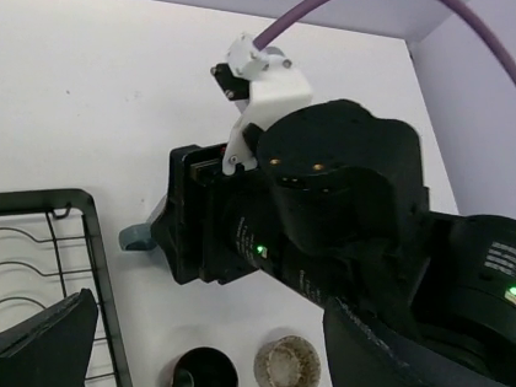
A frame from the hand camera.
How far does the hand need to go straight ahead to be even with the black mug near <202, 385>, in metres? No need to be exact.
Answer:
0.13
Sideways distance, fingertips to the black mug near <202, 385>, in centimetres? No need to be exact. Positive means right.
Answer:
-2
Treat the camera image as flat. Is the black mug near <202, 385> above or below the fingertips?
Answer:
below
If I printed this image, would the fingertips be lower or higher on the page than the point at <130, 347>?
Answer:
higher
